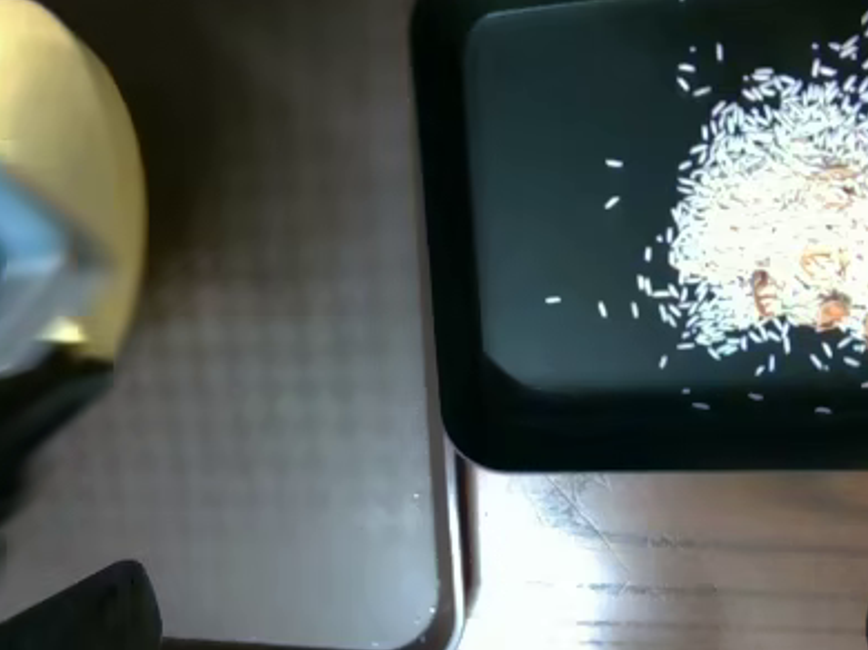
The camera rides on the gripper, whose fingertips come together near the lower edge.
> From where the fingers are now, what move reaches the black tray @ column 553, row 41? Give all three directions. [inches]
right 0.8 inches, up 2.6 inches, forward 9.2 inches
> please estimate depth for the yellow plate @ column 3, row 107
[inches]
about 9.8 inches
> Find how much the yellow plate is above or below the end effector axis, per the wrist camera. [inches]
up 1.8 inches
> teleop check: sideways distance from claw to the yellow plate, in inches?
left 6.9 inches
